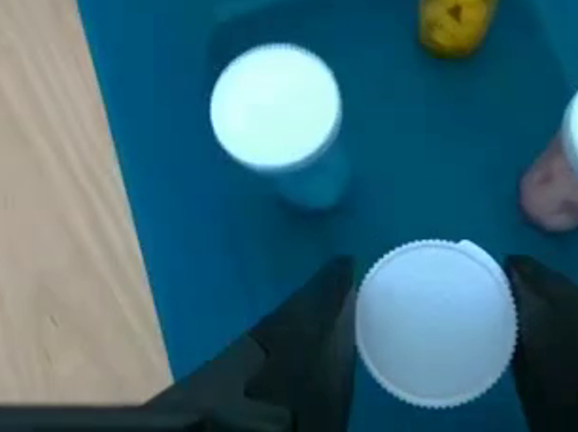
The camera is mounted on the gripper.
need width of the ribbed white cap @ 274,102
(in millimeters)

26mm

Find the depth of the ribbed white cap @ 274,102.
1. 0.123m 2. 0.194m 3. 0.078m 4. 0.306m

1

